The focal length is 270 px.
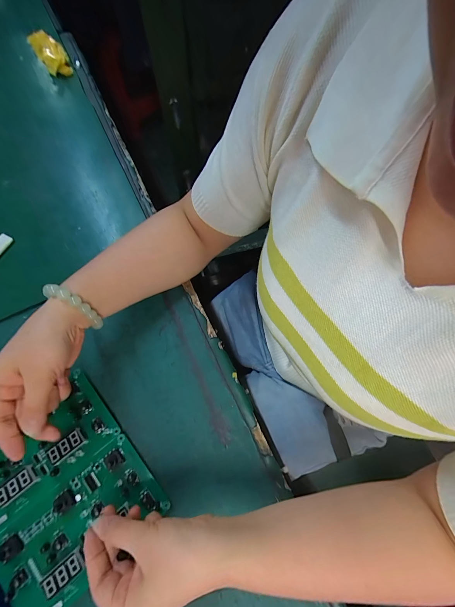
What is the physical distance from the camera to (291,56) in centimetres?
18.2

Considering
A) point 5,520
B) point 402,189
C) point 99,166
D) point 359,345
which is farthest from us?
point 99,166

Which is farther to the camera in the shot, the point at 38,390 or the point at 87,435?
the point at 87,435

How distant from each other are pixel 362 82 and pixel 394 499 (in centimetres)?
33.2

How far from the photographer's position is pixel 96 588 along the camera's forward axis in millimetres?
226

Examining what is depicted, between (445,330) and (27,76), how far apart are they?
2.422 feet

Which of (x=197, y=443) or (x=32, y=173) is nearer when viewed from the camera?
(x=197, y=443)

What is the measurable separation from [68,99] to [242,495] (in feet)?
2.27

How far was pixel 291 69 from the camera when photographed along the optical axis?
0.598 feet

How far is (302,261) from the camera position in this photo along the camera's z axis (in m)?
0.23

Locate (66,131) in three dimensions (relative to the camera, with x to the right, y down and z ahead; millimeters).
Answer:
(-272, -292, 462)

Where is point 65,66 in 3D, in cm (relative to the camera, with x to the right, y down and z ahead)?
(-30.3, -44.3, 51.1)

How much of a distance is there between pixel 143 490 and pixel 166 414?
83 mm

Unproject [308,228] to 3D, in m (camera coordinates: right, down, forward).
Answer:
(0.066, -0.061, 0.223)

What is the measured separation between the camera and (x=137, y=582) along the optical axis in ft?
0.71

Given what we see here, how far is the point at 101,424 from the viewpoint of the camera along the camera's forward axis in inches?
13.17

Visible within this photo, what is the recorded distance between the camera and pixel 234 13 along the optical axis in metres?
0.30

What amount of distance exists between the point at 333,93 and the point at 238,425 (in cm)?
33.9

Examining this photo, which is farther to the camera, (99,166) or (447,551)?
(99,166)

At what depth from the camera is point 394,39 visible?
15.0 cm

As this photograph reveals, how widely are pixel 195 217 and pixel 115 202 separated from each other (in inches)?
6.46

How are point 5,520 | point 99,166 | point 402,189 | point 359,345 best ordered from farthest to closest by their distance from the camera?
1. point 99,166
2. point 5,520
3. point 359,345
4. point 402,189

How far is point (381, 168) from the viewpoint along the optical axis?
6.23 inches
